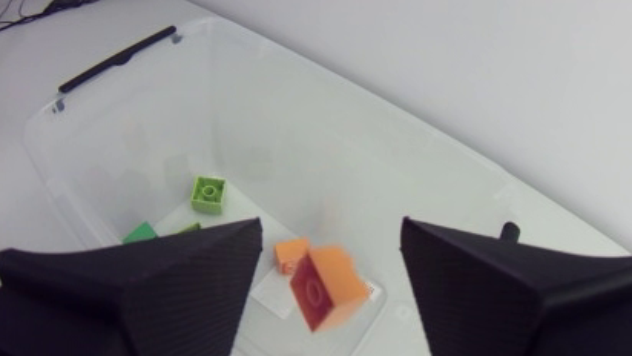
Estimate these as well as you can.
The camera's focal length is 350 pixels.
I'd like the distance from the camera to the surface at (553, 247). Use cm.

about 37.6 cm

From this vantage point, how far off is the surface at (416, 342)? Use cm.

about 29.7 cm

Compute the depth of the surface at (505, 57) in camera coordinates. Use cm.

about 37.1 cm

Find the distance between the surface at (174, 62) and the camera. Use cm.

about 25.6 cm

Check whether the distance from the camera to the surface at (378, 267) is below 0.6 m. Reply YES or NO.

YES

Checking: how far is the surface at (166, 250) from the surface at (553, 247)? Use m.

about 0.463 m

